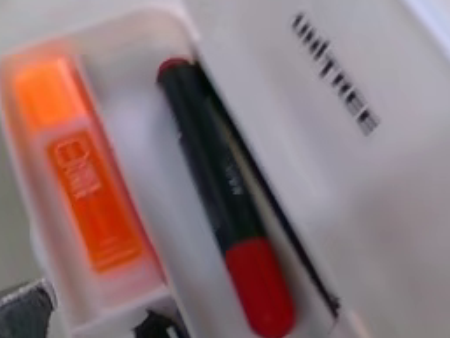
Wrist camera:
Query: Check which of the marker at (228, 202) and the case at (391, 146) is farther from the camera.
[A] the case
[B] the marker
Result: B
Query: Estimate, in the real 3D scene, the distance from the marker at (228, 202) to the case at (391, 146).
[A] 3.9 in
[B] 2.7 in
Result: B
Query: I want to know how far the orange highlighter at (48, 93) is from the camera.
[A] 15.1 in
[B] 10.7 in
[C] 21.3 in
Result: B
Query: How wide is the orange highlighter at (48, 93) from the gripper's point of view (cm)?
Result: 2.1 cm
